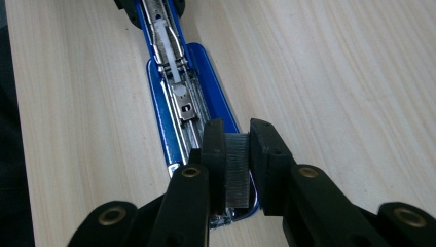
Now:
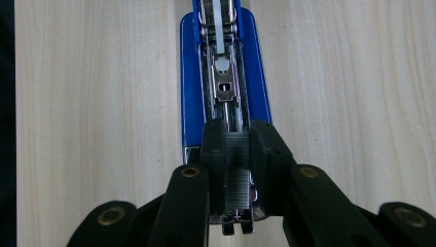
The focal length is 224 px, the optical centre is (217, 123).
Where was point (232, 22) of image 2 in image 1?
[182, 56]
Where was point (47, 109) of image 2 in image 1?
[51, 162]
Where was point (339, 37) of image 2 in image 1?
[279, 46]
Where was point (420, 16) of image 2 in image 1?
[340, 15]
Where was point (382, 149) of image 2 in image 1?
[341, 129]
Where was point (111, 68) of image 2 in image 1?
[98, 116]
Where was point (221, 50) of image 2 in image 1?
[178, 80]
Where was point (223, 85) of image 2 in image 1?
[185, 107]
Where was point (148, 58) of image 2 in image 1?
[127, 100]
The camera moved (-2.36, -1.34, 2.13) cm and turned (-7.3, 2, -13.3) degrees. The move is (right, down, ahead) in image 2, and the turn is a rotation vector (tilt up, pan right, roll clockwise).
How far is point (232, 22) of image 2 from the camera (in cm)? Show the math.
Match in image 1: (182, 56)
Lens distortion: small
Corrected for the turn = (182, 56) rotated by (7.3, -2, 13.3) degrees = (193, 16)
Disparity in x = 193 - 232 = -39 px
Pixels from centre = 193 - 217 = -24 px
Depth = (focal length · move right - pixels from centre · move ahead) / disparity = (224 · (-2.36) - (-24) · 2.13) / (-39) = (-528.64 - (-51.12)) / (-39) = -477.52 / (-39) = 12.2 cm
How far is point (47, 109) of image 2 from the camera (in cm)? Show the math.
Match in image 1: (51, 162)
Lens distortion: small
Corrected for the turn = (51, 162) rotated by (7.3, -2, 13.3) degrees = (38, 93)
Disparity in y = 93 - 109 = -16 px
Pixels from centre = 93 - 123 = -30 px
Depth = (focal length · move down - pixels from centre · move ahead) / disparity = (224 · (-1.34) - (-30) · 2.13) / (-16) = (-300.16 - (-63.9)) / (-16) = -236.26 / (-16) = 14.8 cm
